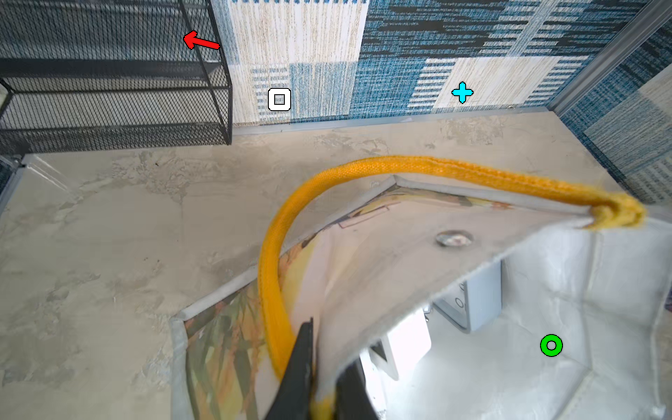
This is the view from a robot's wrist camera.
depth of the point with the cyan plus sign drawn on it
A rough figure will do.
Approx. 548 mm
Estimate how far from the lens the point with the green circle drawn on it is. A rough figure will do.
Approx. 199 mm
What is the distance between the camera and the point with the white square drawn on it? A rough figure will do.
Approx. 454 mm
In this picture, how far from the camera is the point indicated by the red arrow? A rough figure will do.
Approx. 331 mm
